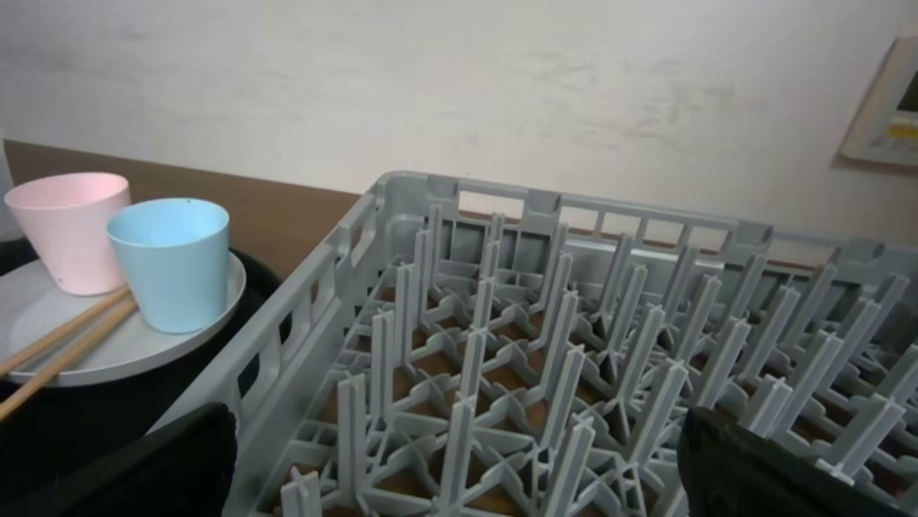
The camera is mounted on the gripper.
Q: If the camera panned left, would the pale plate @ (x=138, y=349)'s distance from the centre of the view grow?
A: no
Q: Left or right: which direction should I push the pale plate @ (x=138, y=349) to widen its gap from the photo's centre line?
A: left
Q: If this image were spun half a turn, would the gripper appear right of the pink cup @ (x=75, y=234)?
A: no
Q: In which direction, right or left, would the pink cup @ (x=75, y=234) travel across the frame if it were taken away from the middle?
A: left
